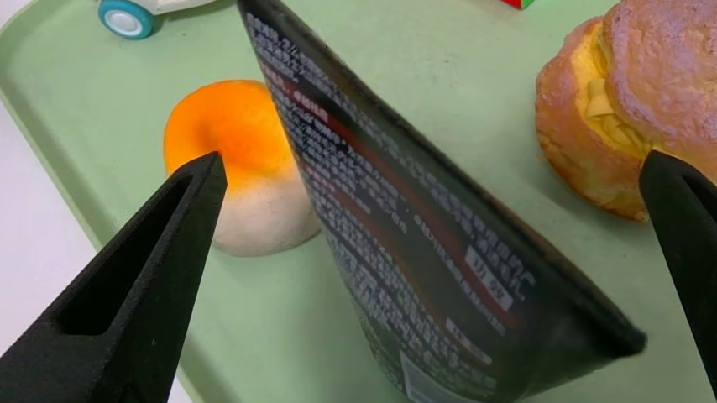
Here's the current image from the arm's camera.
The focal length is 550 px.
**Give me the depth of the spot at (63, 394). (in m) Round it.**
I'd say 0.07 m.

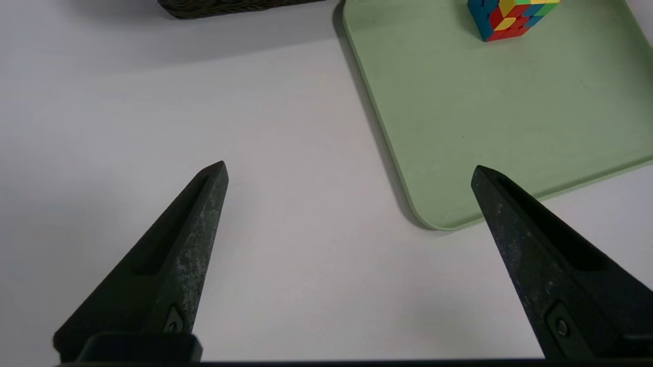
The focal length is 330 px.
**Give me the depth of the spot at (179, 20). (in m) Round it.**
I'd say 0.32 m.

